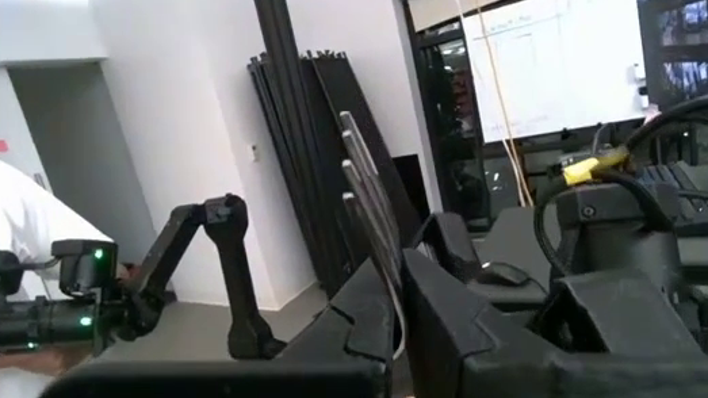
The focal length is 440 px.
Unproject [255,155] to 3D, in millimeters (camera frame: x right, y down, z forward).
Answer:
(-718, -321, 3185)

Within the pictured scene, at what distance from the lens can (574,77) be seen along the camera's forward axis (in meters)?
2.643

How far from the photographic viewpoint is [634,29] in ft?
7.973

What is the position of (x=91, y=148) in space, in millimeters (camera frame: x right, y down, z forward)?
(-2079, -402, 3439)

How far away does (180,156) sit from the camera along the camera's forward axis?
3.278 m

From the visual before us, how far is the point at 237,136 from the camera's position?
307.9 centimetres

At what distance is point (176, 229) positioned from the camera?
62.7 centimetres

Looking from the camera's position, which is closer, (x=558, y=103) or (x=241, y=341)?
(x=241, y=341)

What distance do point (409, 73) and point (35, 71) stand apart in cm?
284.5

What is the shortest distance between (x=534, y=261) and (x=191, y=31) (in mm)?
2717

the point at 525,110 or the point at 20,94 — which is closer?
the point at 525,110

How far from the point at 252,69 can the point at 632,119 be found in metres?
2.473

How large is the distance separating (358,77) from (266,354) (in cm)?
294.7

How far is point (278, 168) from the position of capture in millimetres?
3337

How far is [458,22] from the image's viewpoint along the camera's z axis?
3.306 meters

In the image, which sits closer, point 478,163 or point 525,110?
point 525,110

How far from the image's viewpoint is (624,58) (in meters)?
2.500

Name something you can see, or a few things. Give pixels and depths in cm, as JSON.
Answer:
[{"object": "silver tines", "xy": [367, 206], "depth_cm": 8.6}]
